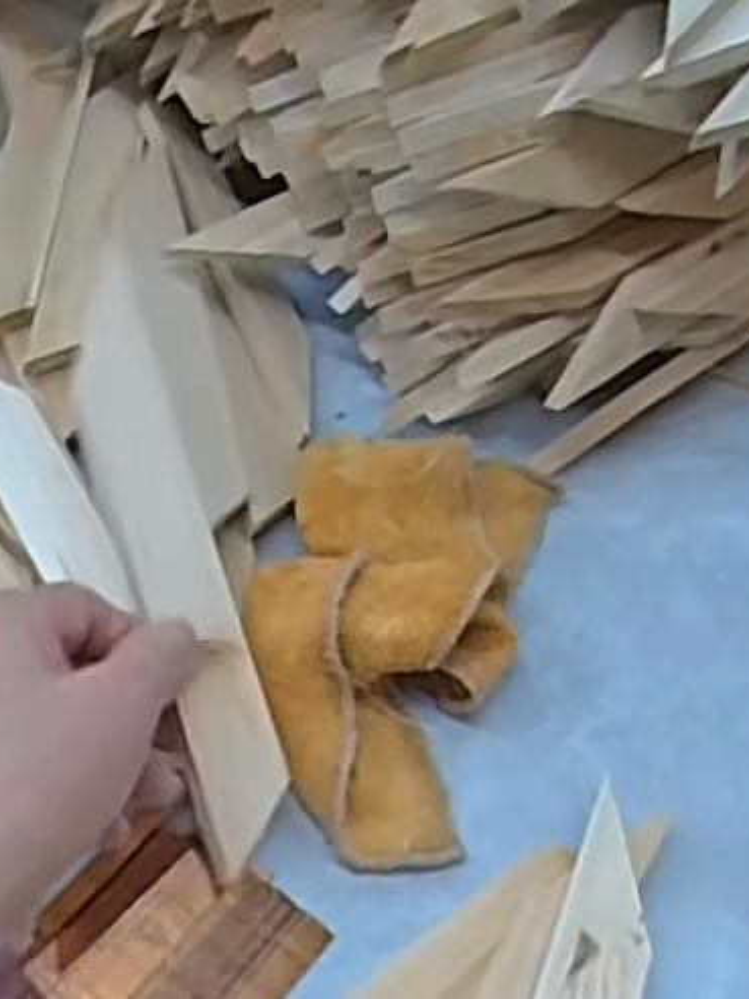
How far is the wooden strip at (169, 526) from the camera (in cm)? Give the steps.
Edge pixels: (99, 264), (251, 854)
Real span ≈ 18.6 cm
Span in pixels = √((251 - 99)² + (854 - 264)²) = 609 px
Focal length ≈ 1330 px
Distance from the camera = focal length × real span / span in pixels = 1330 × 18.6 / 609 = 40.6 cm
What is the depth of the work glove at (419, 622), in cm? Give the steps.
Edge pixels: (457, 436), (345, 865)
Real span ≈ 14.7 cm
Span in pixels = √((457 - 345)² + (865 - 436)²) = 443 px
Distance from the camera = focal length × real span / span in pixels = 1330 × 14.7 / 443 = 44.1 cm
